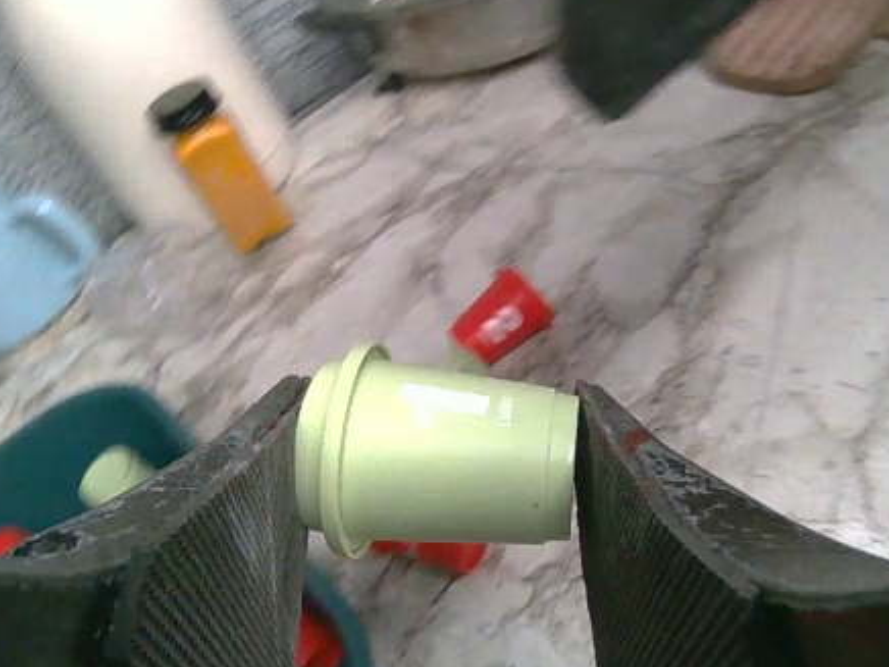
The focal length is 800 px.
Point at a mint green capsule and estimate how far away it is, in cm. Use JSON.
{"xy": [441, 474], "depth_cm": 12.3}
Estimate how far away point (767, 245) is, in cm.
37.0
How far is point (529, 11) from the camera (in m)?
0.536
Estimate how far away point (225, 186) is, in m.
0.490
